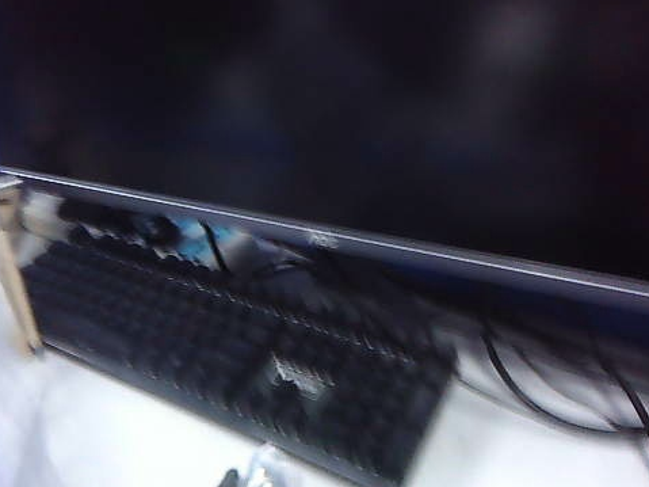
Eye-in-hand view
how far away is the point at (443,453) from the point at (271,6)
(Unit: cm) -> 34.7 cm.
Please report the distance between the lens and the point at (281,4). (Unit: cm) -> 39.2 cm.
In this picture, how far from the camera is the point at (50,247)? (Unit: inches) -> 24.7 in.
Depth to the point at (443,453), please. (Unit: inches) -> 18.8 in.
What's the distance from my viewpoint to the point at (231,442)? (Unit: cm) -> 48.0 cm.
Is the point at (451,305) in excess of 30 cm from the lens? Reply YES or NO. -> YES.
